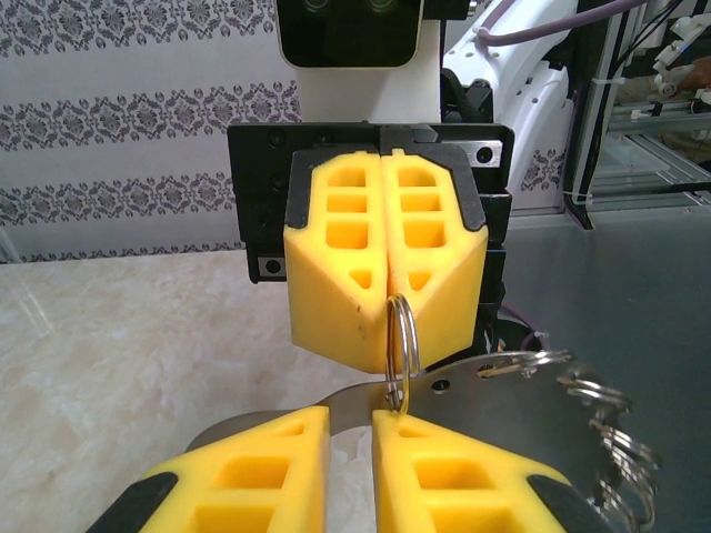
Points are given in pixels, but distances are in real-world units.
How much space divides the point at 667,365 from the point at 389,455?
1.676 ft

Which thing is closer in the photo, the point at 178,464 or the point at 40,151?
the point at 178,464

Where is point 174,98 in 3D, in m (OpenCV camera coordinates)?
(-0.258, -0.257, 0.648)

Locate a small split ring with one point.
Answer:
[402,333]

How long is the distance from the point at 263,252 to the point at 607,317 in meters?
0.491

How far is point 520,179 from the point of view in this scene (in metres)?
0.408

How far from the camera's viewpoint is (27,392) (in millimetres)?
500

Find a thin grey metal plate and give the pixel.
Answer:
[482, 405]

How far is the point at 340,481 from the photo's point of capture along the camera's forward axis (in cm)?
38.5

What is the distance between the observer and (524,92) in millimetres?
383

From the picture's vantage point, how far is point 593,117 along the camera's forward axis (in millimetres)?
621

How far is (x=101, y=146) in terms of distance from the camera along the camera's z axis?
695 millimetres

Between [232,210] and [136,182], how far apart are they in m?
0.165

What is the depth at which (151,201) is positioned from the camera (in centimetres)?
74.9

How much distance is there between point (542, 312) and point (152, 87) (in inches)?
24.67

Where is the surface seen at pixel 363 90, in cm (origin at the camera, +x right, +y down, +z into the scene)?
(0.5, -6.1, 14.8)

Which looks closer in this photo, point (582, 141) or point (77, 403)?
point (77, 403)

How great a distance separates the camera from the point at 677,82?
1.082 metres

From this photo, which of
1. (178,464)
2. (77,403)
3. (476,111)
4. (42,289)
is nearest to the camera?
(178,464)
